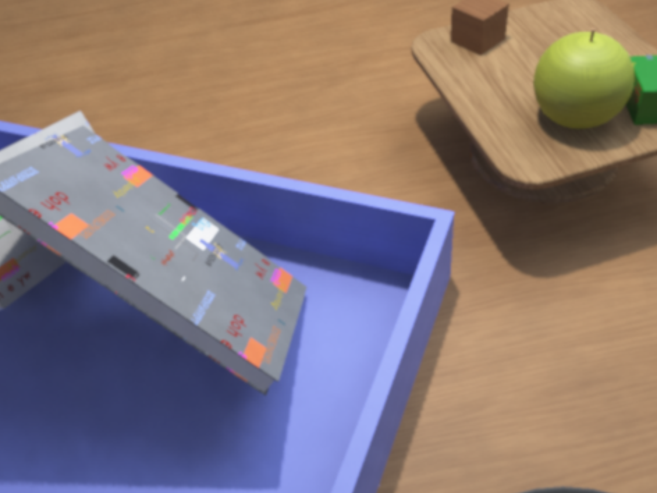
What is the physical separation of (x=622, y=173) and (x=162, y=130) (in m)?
0.467

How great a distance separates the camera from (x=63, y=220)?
0.424 meters

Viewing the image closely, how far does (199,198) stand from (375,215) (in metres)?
0.164

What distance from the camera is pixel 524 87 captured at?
0.597 metres

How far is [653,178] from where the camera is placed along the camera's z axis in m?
0.633

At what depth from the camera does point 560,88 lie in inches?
20.29

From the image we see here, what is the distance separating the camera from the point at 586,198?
62.4 cm

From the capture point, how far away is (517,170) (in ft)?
1.735

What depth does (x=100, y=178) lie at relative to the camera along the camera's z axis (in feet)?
1.616

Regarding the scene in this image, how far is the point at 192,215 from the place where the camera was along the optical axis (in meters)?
0.539

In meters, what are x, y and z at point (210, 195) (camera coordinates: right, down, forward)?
(-0.101, -0.044, 0.603)

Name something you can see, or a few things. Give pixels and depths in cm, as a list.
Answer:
- book (151,249): 46.1 cm
- block (479,22): 61.2 cm

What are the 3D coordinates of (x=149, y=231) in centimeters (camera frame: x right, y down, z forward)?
(-12.1, -1.0, 47.8)

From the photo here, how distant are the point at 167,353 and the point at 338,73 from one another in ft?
1.287
